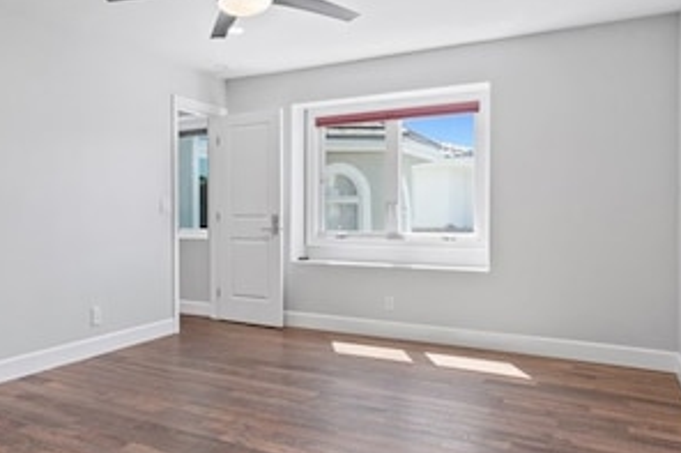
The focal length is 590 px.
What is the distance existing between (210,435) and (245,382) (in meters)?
0.97

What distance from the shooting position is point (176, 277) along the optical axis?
5370mm

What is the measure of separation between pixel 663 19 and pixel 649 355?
7.89ft

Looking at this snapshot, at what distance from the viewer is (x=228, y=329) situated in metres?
5.68

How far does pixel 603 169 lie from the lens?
5010 millimetres

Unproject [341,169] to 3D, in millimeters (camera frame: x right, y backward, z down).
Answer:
(-58, -6119, -578)

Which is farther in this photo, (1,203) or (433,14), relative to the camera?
(433,14)

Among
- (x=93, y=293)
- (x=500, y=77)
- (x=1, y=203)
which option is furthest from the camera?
(x=500, y=77)

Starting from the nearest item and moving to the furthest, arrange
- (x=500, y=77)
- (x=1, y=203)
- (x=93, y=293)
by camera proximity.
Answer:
(x=1, y=203), (x=93, y=293), (x=500, y=77)

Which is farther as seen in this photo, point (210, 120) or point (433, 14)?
point (210, 120)

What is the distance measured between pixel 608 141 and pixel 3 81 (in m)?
4.42

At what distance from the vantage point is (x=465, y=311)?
538 centimetres

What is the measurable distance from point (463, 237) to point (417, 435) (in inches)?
105

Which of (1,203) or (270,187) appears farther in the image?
(270,187)

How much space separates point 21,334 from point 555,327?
4051 mm

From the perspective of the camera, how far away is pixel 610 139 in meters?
4.98

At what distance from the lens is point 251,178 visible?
5.96m

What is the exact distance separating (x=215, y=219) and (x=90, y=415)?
10.5 feet

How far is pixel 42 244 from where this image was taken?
3925 mm

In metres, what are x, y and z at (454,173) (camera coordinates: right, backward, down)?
(0.93, -5.67, -0.47)

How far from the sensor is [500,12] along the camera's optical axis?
450cm

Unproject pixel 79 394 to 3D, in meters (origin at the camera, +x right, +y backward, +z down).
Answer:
(-1.64, -3.46, 1.06)

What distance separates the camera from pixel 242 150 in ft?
19.7
